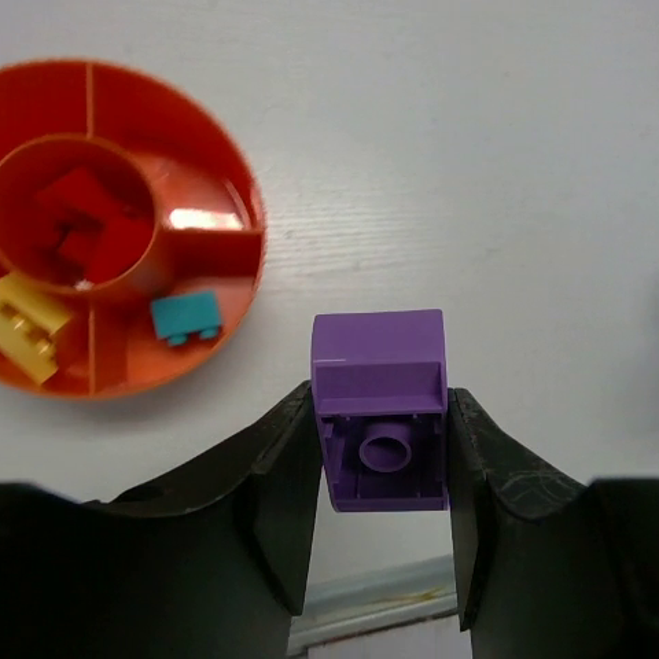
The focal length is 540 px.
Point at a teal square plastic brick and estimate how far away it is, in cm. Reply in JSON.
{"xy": [188, 315], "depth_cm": 27.3}
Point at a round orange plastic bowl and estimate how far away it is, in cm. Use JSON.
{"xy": [121, 239], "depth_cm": 23.0}
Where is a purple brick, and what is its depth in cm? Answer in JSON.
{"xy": [378, 363], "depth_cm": 12.7}
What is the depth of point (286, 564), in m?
0.10
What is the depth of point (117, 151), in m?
0.21
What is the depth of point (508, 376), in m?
0.39
